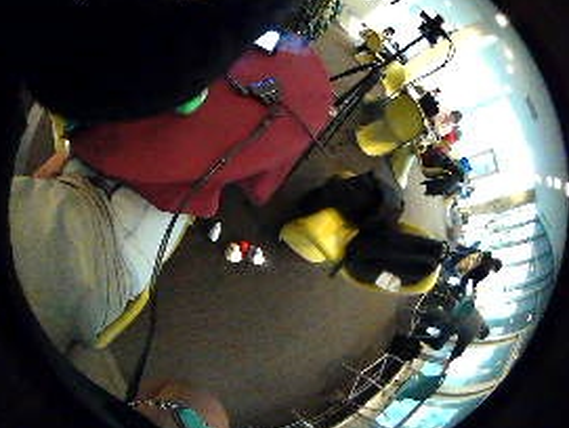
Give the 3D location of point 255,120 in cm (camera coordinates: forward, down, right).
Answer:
(30.9, -20.5, -6.4)

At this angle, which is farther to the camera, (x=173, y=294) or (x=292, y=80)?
(x=173, y=294)

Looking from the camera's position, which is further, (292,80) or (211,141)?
(292,80)

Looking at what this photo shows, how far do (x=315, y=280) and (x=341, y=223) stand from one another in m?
0.655

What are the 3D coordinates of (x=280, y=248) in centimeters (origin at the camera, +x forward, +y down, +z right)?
(115.7, 25.6, -3.0)

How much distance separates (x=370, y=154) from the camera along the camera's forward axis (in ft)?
5.698

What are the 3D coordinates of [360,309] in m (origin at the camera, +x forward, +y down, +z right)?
(1.400, 0.993, 0.770)

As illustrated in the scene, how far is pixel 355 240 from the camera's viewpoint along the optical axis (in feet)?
2.570

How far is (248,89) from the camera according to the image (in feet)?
0.974

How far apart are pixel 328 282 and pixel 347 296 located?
11.80 inches

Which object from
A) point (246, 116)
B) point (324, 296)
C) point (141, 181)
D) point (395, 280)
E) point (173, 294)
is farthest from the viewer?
point (324, 296)

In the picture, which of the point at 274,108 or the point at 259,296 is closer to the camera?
the point at 274,108

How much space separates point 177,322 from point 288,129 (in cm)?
128.4

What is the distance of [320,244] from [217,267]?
0.682 m

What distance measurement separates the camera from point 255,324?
1.010 meters

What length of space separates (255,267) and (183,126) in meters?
0.983

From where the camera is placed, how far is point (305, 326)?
1155mm

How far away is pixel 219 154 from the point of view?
0.273 metres

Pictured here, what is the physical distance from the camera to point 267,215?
115.4 cm

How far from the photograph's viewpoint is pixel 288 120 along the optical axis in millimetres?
345

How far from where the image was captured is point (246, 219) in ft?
3.571

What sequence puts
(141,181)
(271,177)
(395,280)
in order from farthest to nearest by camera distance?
(395,280), (271,177), (141,181)

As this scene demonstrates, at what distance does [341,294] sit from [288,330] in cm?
55.8
